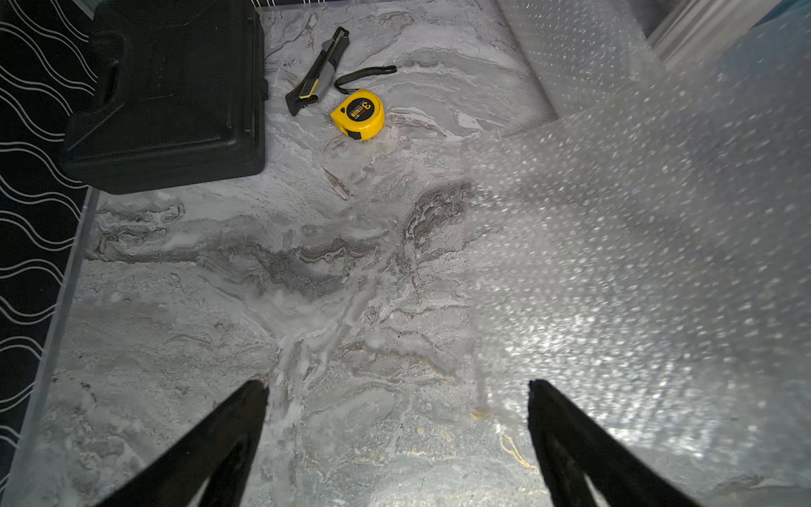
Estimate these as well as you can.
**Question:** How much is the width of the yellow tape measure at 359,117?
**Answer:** approximately 0.060 metres

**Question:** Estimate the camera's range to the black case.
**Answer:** approximately 0.306 metres

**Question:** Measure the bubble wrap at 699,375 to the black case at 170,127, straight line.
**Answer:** approximately 0.594 metres

